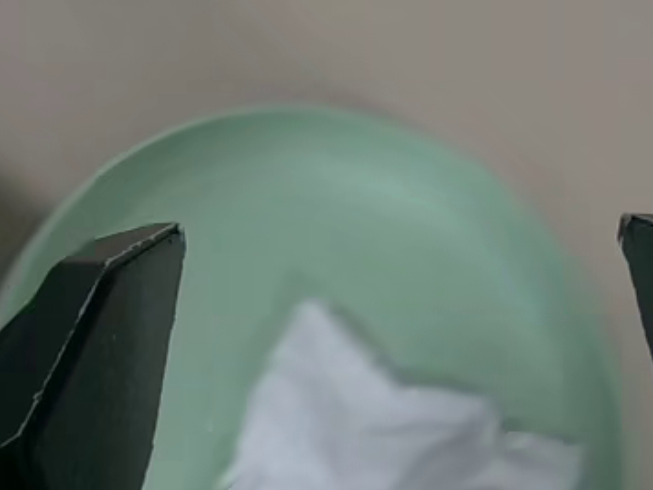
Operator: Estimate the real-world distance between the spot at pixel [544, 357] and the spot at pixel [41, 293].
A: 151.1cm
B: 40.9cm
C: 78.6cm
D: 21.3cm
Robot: D
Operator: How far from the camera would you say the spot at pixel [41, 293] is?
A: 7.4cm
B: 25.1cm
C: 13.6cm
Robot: A
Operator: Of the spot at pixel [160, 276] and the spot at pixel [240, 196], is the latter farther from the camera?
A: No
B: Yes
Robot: B
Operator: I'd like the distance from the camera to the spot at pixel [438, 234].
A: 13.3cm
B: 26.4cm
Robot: B
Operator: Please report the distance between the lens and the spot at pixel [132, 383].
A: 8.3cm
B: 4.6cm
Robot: A
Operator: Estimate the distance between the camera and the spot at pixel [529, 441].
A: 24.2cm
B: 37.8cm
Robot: A
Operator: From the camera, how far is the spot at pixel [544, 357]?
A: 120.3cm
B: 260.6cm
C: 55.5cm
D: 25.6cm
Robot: D
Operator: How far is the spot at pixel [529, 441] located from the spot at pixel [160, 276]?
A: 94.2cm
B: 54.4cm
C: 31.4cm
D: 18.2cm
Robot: D
